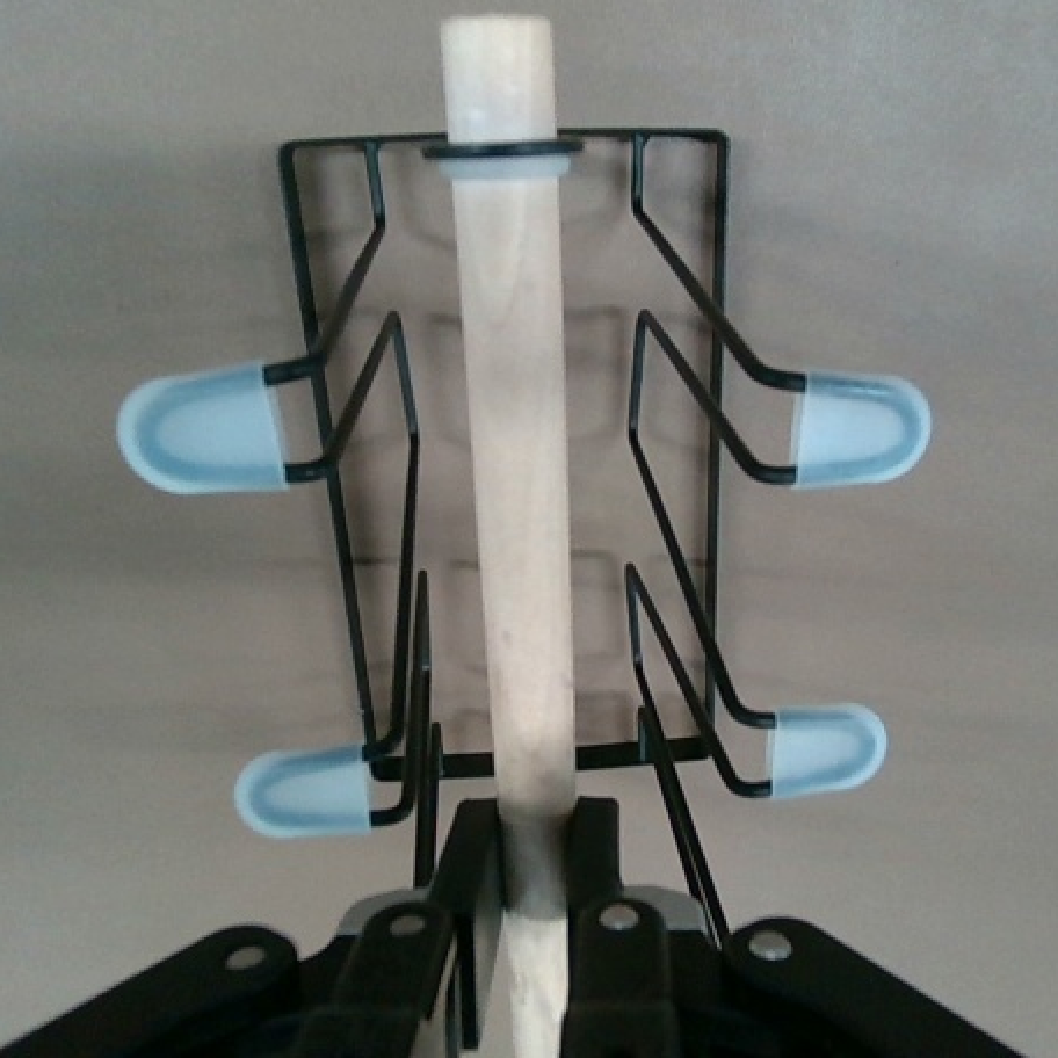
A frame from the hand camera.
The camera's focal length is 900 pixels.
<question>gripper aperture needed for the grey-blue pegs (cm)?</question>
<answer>2.5 centimetres</answer>
